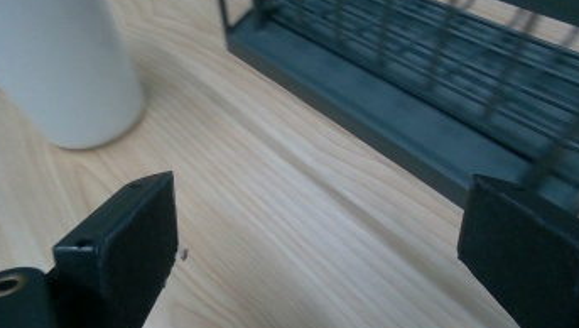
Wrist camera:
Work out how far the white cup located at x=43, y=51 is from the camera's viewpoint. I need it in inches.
6.5 inches
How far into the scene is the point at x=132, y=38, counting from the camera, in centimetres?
29.4 centimetres
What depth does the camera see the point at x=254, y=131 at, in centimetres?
21.9 centimetres
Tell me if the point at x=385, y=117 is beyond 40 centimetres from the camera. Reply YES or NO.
NO
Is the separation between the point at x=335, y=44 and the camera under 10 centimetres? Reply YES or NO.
NO
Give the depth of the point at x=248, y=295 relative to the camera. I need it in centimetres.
15.6 centimetres
